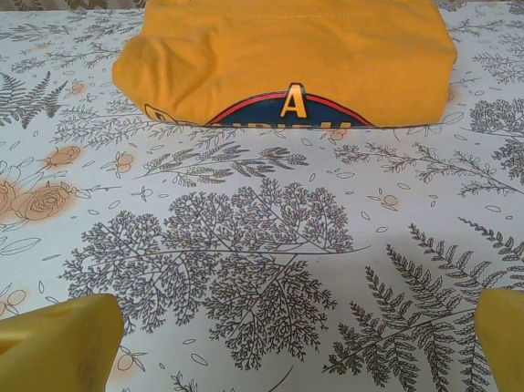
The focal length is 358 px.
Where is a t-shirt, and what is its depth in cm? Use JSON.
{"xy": [284, 50], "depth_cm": 23.3}
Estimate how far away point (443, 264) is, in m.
0.184
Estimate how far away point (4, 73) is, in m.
0.313
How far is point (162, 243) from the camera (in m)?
0.197
